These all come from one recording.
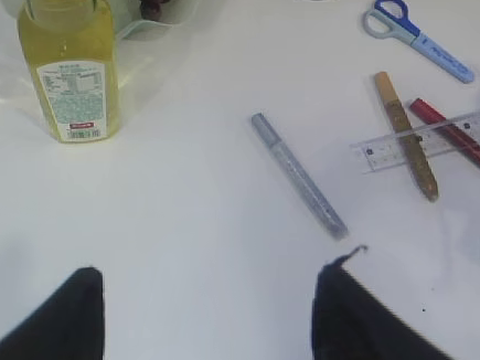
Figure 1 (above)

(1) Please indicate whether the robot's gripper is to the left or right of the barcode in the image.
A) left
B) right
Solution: B
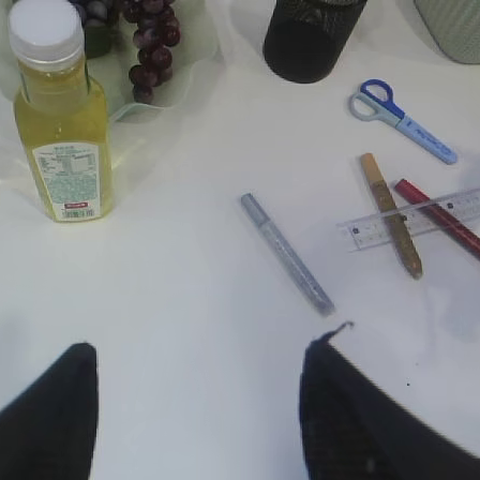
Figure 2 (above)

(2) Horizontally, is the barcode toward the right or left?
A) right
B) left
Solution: B
